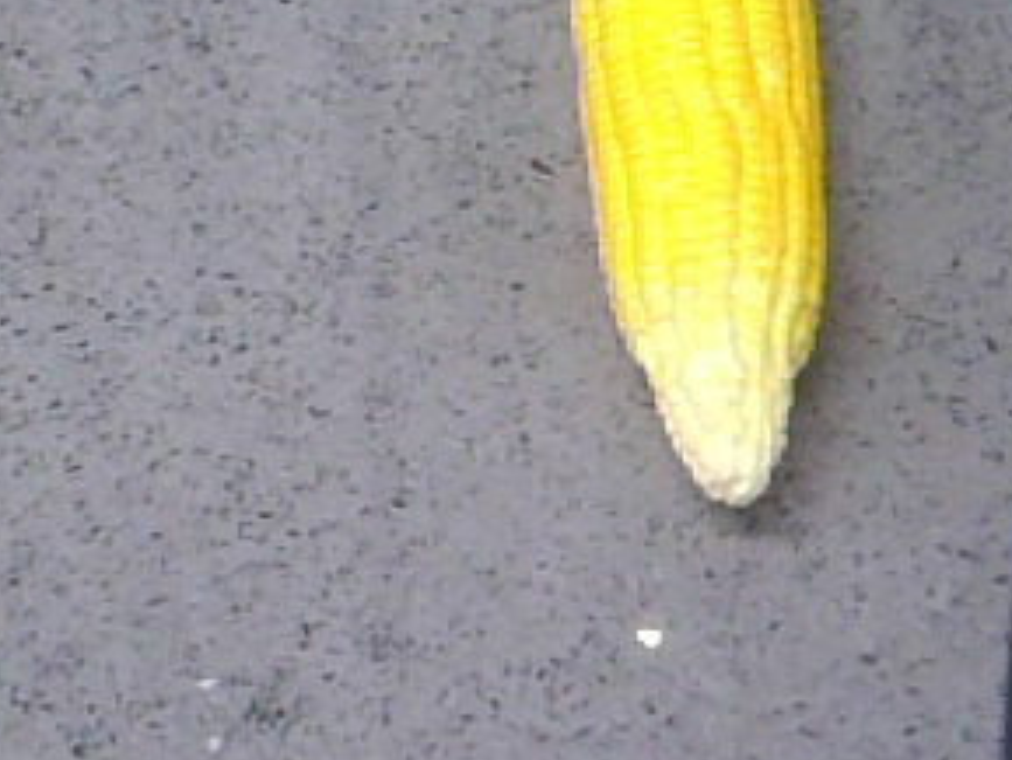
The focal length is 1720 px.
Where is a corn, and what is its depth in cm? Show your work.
Location: (691, 5)
Opposite edges: (585, 144), (822, 124)
Apparent size = √((822 - 585)² + (144 - 124)²) = 238 px
Real size ≈ 4.6 cm
Distance from the camera = focal length · real size / apparent size = 1720 · 4.6 / 238 = 33.2 cm
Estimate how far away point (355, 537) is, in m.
0.314
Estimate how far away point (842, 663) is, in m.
0.300
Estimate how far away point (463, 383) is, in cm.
33.6
